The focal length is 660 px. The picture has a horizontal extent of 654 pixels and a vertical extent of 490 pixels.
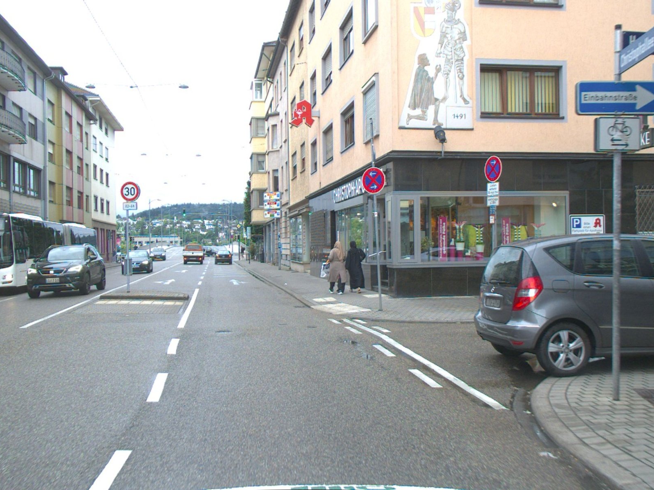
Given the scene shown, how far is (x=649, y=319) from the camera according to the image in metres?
7.79

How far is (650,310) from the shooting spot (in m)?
7.77

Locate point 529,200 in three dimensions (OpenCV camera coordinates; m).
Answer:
(5.99, -1.25, 19.75)

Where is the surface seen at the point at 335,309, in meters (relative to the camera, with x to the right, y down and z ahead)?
(0.21, 1.49, 15.99)

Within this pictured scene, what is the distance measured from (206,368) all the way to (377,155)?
41.3ft

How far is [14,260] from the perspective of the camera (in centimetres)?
2307

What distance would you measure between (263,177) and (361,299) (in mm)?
44535

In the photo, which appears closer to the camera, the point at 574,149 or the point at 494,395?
the point at 494,395

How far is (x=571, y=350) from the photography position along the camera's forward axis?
7.68 metres

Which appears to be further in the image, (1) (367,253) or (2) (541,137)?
(1) (367,253)

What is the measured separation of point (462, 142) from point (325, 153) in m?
11.7

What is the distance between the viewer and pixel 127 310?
15.4 meters

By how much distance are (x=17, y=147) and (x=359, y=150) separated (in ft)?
89.4

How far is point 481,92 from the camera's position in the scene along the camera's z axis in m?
18.5

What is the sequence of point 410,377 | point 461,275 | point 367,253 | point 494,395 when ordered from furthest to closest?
point 367,253, point 461,275, point 410,377, point 494,395

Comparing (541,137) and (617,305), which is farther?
(541,137)

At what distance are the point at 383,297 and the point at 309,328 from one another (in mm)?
6173

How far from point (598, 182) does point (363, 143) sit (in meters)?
7.18

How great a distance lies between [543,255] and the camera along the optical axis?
309 inches

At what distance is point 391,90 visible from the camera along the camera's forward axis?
18210 millimetres

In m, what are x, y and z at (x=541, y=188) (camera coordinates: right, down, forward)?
(6.09, -1.54, 18.88)

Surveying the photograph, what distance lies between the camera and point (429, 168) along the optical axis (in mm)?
18161

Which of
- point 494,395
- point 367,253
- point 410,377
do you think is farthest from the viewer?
point 367,253
